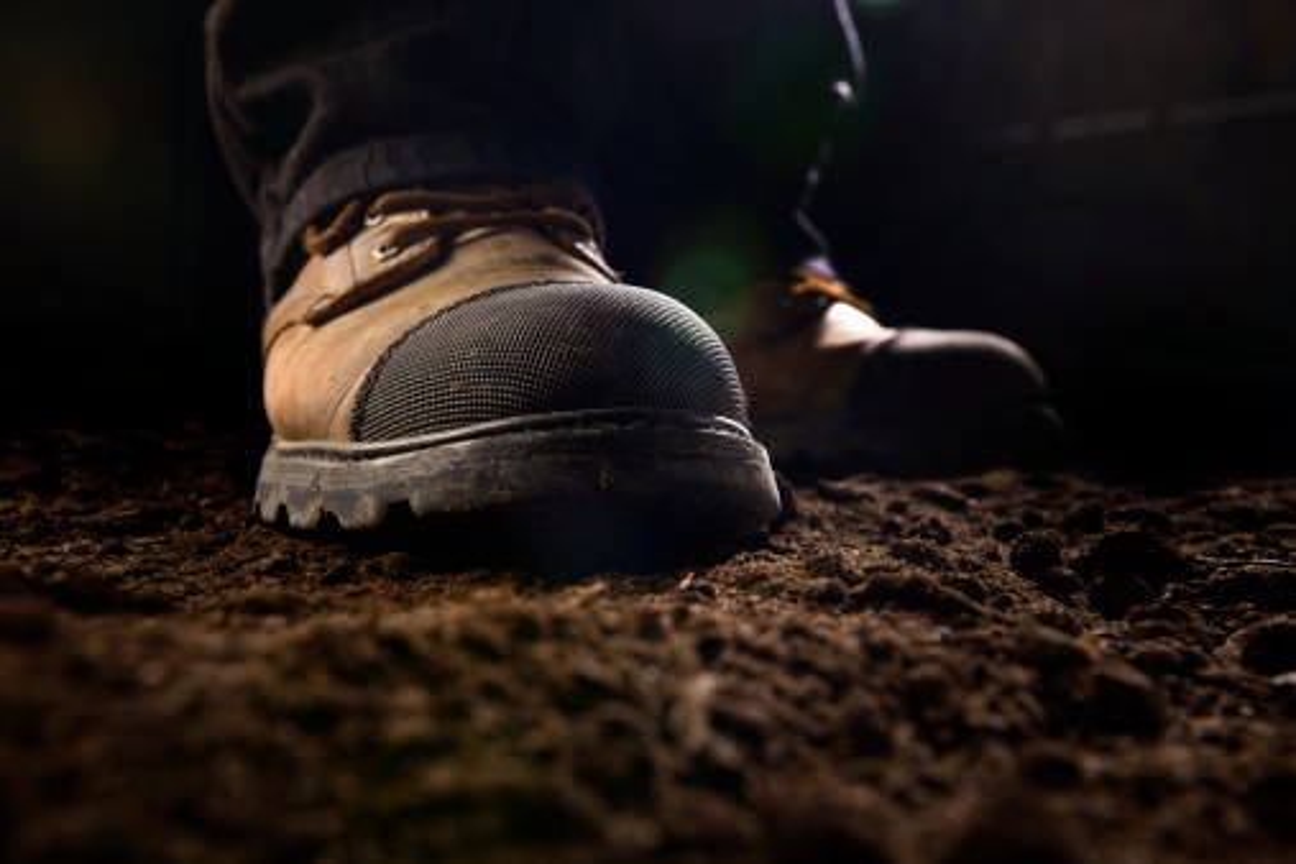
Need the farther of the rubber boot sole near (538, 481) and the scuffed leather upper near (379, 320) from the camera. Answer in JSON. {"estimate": "scuffed leather upper"}
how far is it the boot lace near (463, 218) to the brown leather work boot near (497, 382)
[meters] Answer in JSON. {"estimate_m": 0.103}
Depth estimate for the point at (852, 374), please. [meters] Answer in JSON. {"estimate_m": 0.511}
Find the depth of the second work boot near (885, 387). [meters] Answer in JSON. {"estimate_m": 0.505}
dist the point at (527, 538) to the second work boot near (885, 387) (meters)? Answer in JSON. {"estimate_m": 0.263}
